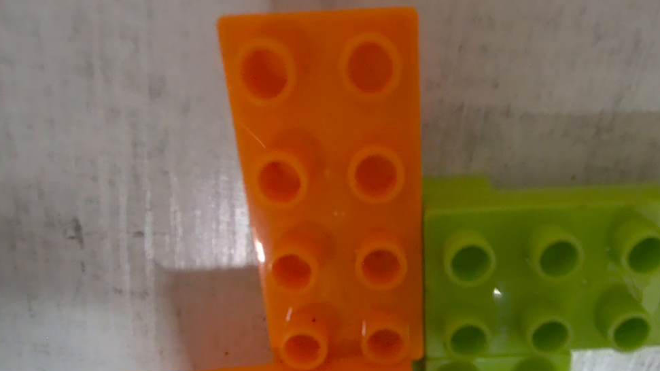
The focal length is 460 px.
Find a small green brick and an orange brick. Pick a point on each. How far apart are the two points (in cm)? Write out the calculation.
Small green brick: pixel (581, 267), depth ≈ 9.0 cm
Orange brick: pixel (323, 75), depth ≈ 7.4 cm
Gap in the image plane ≈ 5.7 cm
Depth gap = 9.0 − 7.4 = 1.6 cm
Total distance = √(gap in the image plane² + depth gap²) = √(5.7² + 1.6²) = 5.9 cm
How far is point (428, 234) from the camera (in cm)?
8.6
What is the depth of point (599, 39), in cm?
9.7
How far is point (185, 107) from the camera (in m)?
0.098
